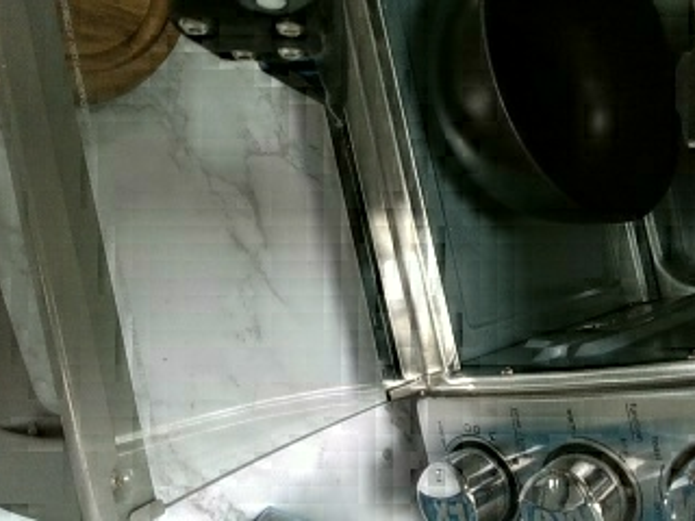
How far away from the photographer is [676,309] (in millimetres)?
358

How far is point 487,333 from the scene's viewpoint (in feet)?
1.18

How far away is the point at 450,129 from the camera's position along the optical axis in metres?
0.33

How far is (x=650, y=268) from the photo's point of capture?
1.463 feet

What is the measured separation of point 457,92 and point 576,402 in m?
0.15

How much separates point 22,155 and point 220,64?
0.497 ft

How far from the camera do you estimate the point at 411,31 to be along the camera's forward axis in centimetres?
34.0

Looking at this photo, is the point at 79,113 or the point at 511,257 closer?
the point at 79,113

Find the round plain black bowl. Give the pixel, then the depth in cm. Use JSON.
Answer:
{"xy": [567, 103], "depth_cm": 39.6}

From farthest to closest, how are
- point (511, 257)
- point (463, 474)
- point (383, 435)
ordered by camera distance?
point (511, 257) > point (383, 435) > point (463, 474)

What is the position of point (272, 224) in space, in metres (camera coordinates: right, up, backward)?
(-0.037, 0.018, -0.330)

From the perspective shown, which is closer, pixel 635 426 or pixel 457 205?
pixel 635 426

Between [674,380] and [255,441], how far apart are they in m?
0.18

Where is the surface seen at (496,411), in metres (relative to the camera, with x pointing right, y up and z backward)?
(0.063, -0.064, -0.284)

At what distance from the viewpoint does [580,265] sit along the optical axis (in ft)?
1.38

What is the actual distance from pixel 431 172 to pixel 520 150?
58mm

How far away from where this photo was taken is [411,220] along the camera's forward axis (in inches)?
12.64

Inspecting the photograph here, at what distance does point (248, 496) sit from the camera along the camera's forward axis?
0.988 ft
